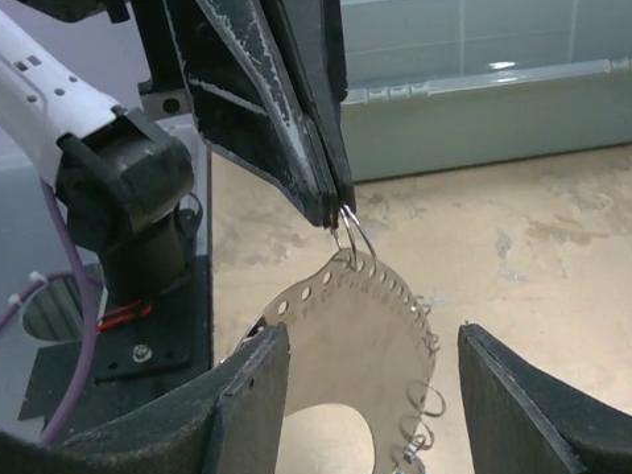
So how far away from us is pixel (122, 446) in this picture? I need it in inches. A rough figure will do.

3 in

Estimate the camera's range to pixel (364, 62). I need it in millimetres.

514 mm

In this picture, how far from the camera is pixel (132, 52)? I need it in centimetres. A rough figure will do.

68 cm

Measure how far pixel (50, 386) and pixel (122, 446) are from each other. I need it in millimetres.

411 mm

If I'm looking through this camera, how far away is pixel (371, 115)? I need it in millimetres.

539 mm

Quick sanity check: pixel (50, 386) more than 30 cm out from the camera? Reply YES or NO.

YES

